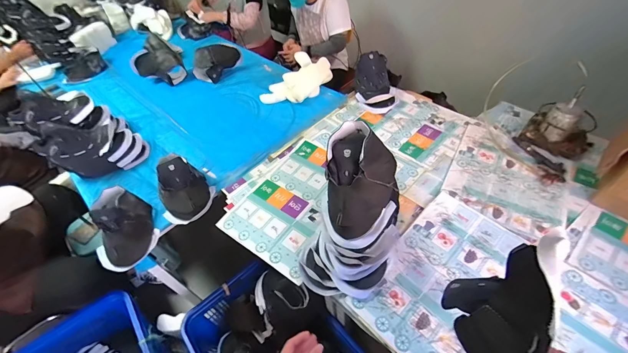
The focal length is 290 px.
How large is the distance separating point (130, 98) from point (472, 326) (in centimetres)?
193.6

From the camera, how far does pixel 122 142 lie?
1.282m

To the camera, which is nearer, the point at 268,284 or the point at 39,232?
the point at 268,284

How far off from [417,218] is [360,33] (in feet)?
5.347

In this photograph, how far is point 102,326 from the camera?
54.97 inches

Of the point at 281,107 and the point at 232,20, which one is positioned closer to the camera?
the point at 281,107

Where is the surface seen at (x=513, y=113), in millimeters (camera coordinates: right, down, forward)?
(965, -306, 1411)

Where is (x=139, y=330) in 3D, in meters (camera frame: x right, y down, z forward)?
(-0.712, 0.632, 1.190)

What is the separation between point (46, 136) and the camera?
1127 mm

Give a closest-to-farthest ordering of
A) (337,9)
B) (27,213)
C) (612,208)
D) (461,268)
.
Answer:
(461,268) < (612,208) < (27,213) < (337,9)

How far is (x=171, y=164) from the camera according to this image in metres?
1.072

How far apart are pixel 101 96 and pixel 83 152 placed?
781mm

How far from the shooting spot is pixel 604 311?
31.79 inches

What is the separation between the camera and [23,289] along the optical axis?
1218 millimetres

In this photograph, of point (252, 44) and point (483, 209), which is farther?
point (252, 44)

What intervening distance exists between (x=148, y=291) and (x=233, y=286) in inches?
24.60

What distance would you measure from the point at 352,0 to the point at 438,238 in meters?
1.710

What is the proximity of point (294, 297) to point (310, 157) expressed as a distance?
582 millimetres

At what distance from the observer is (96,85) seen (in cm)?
184.8

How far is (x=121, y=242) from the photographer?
104.3 centimetres

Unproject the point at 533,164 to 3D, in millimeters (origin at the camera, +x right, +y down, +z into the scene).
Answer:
(884, -47, 1171)

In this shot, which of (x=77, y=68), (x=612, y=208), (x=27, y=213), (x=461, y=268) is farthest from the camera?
(x=77, y=68)

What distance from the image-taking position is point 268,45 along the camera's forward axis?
2504 millimetres
